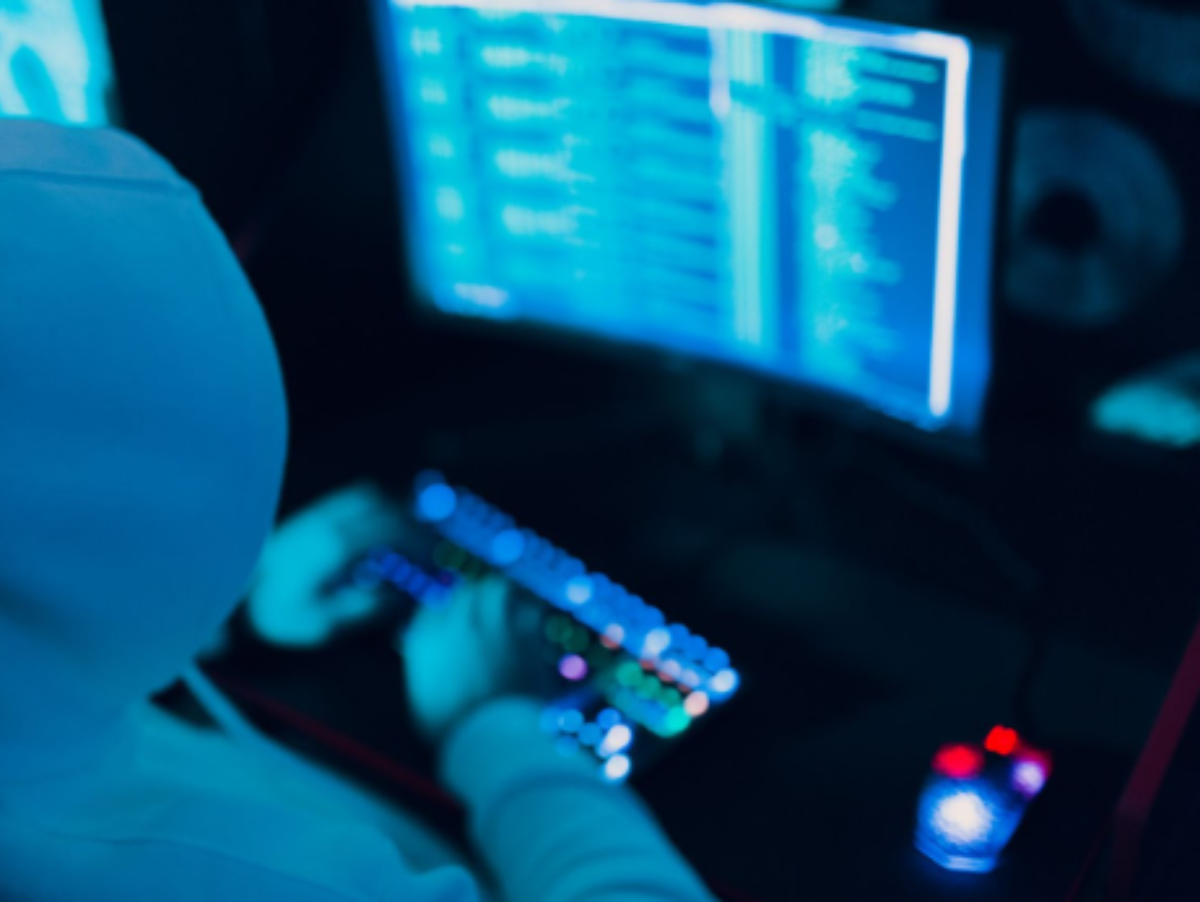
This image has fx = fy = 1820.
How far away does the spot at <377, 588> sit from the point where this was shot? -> 4.7 feet
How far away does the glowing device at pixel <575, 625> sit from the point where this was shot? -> 4.4 feet
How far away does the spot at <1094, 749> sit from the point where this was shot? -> 4.0 feet
